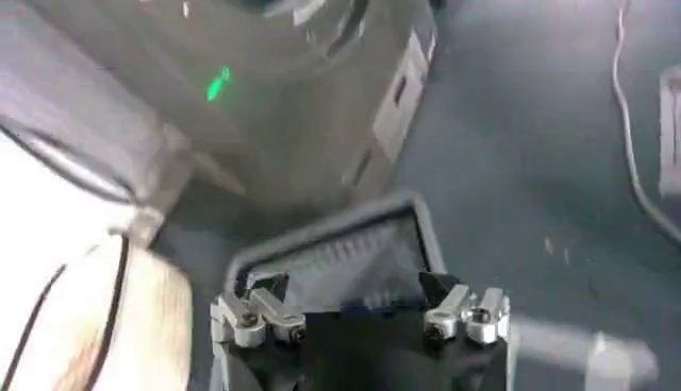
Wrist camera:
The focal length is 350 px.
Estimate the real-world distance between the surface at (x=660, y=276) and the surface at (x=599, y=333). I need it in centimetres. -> Approximately 8.5cm
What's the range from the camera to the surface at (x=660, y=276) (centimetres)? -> Approximately 35.8cm
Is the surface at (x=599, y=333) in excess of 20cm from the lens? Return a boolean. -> True
